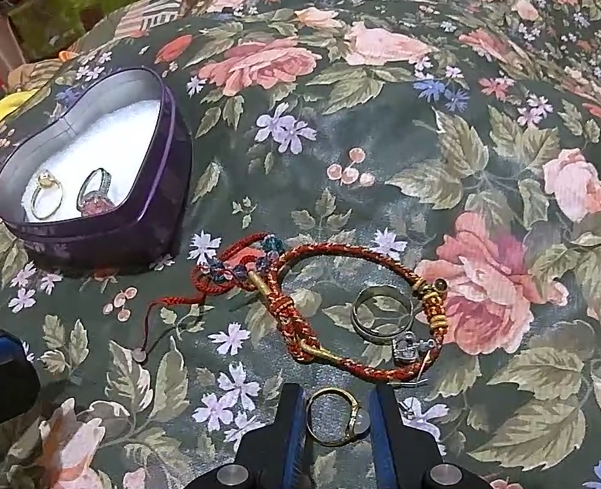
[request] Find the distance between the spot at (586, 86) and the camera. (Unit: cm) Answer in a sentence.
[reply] From where the picture was taken, the spot at (586, 86) is about 38.3 centimetres away.
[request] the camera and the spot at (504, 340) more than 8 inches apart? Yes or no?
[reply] no
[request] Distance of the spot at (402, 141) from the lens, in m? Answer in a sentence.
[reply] In camera coordinates, the spot at (402, 141) has a depth of 0.163 metres.
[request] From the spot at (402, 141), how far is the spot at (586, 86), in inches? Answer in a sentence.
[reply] As the crow flies, the spot at (402, 141) to the spot at (586, 86) is 16.2 inches.
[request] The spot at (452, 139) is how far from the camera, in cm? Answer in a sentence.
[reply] From the viewpoint of this photo, the spot at (452, 139) is 16.0 centimetres away.
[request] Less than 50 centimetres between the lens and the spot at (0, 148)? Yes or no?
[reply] yes
